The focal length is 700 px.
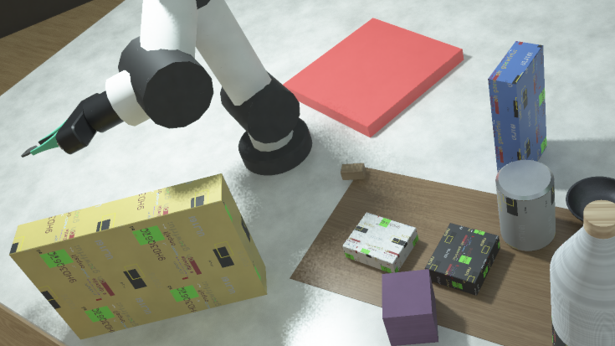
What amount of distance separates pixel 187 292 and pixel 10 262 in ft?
1.311

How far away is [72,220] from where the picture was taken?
932 mm

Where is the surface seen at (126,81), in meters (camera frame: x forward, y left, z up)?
(0.935, 0.240, 0.121)

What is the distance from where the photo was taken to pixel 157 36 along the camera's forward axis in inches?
36.54

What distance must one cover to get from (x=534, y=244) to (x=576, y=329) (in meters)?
0.304

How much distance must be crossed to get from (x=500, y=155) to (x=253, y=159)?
410 mm

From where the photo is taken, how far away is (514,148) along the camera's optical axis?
0.999m

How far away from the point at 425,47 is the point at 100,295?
730mm

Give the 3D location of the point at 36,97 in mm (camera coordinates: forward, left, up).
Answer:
(1595, 611, 170)

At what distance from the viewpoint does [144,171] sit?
4.268ft

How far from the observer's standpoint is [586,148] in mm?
1061

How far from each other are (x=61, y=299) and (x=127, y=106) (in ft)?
0.935

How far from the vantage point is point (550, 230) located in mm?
934

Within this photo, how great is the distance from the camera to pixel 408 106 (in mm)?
1241

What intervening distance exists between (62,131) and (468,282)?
0.570 m

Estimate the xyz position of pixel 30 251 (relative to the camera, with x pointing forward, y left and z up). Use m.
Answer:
(0.916, 0.357, -0.101)

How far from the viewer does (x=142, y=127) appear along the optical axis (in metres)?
1.404

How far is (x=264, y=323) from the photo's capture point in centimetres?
98.3
